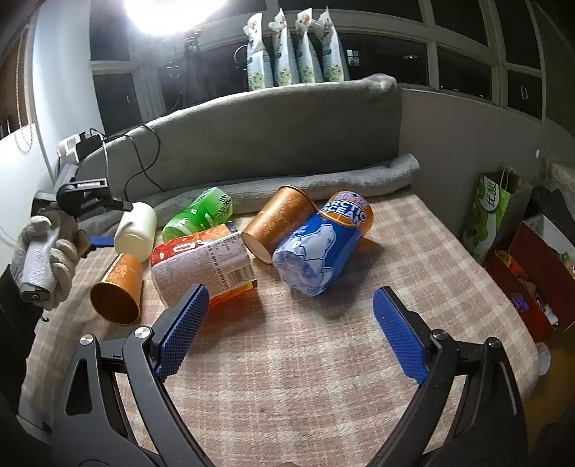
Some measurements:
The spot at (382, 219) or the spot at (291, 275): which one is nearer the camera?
the spot at (291, 275)
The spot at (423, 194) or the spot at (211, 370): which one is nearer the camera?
the spot at (211, 370)
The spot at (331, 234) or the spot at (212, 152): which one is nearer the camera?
the spot at (331, 234)
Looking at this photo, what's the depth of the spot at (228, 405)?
133 millimetres
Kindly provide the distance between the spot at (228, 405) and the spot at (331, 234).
181 millimetres
